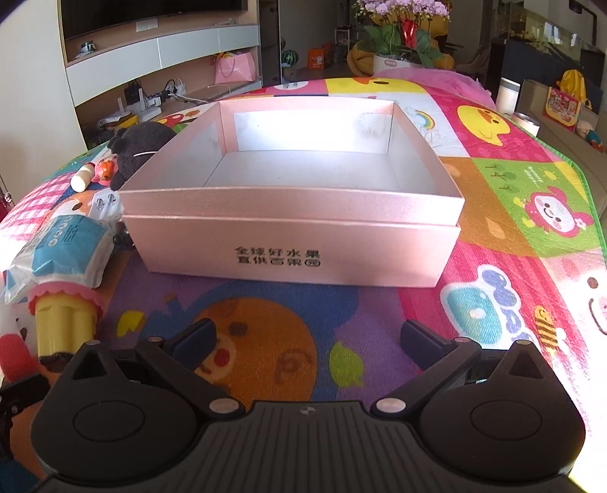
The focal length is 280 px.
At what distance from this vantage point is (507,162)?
345mm

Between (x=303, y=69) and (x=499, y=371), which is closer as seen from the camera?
(x=499, y=371)

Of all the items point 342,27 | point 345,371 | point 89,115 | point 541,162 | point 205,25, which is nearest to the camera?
point 345,371

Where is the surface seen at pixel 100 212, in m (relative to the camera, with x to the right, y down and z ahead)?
(-0.200, -0.042, 0.217)

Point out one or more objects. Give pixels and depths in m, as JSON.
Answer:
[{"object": "open pink box", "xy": [292, 235], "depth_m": 0.147}, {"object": "cartoon play mat", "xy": [504, 189], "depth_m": 0.309}, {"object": "flower pot", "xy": [398, 34], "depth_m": 0.864}]

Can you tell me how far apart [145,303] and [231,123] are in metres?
0.222

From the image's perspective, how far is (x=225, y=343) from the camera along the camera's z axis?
147 mm

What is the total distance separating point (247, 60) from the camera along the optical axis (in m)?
1.791

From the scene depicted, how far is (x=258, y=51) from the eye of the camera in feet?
6.167

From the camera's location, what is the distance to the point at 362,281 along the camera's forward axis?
0.169 meters

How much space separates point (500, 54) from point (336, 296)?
2380 millimetres

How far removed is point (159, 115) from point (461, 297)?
1774 millimetres

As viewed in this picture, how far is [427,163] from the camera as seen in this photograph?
0.587 feet

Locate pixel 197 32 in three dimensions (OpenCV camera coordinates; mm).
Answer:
(-678, -1366, 1227)

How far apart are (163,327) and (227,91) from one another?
2042 mm

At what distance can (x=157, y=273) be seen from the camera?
0.600 feet

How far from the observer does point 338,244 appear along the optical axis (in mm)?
150

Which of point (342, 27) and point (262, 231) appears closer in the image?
point (262, 231)
